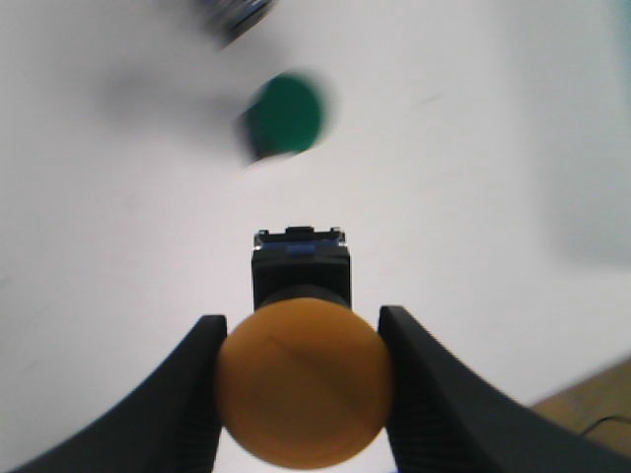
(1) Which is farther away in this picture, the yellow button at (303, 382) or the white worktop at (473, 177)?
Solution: Probably the white worktop.
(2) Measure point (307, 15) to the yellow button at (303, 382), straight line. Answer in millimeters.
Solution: Just about 284 millimeters.
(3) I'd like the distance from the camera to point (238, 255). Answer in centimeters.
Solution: It's roughly 31.7 centimeters from the lens.
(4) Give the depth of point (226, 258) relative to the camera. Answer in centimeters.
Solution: It's roughly 31.5 centimeters from the lens.
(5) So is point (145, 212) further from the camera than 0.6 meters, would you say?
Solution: no
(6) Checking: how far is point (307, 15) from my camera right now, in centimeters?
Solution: It's about 32.4 centimeters away.
